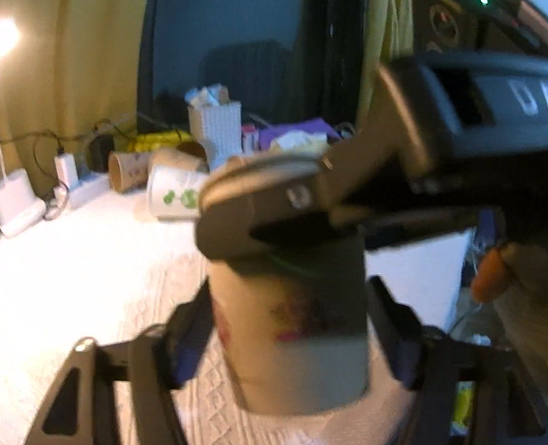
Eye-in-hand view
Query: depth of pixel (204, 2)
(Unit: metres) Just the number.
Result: 0.569
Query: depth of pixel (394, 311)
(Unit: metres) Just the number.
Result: 0.085
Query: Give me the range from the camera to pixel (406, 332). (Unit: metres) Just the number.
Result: 0.072
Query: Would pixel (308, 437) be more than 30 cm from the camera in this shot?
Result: no
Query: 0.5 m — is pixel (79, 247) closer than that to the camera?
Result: yes
